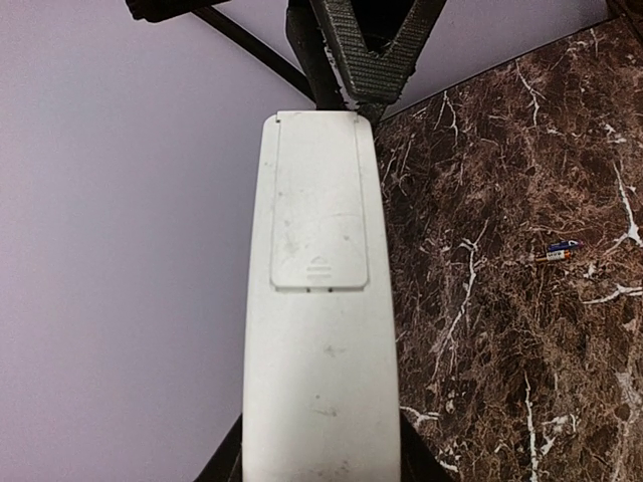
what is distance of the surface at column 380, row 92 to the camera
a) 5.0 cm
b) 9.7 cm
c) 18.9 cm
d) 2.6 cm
b) 9.7 cm
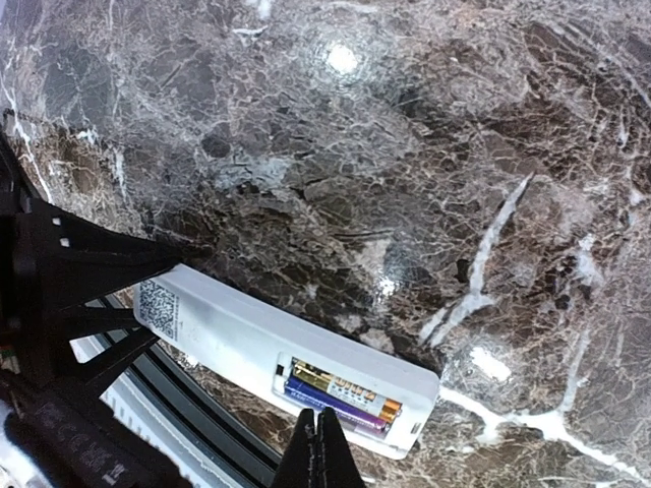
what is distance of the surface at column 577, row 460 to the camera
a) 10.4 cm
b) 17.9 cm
a) 10.4 cm
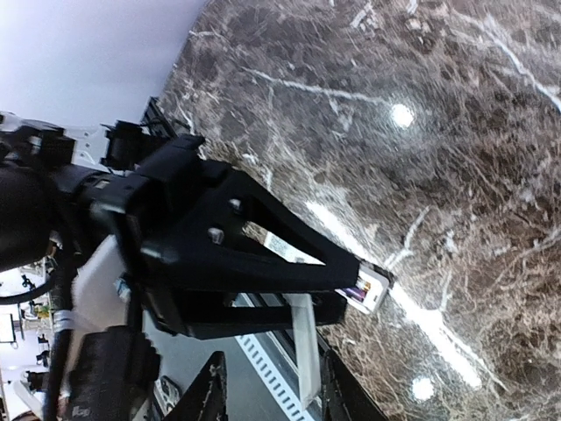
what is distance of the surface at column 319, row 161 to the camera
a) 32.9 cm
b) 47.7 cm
a) 32.9 cm
